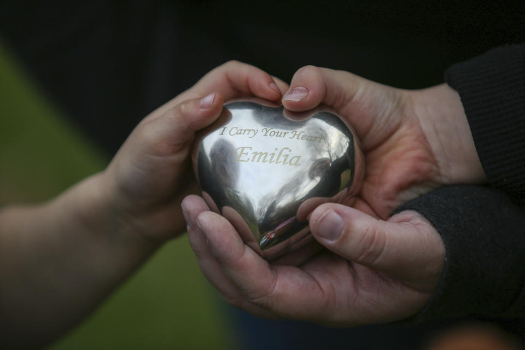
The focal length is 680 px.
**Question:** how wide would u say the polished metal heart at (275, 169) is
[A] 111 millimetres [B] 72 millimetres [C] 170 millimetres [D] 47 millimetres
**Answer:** [B] 72 millimetres

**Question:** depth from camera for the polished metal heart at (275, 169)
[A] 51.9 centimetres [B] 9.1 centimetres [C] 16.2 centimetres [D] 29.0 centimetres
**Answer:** [D] 29.0 centimetres

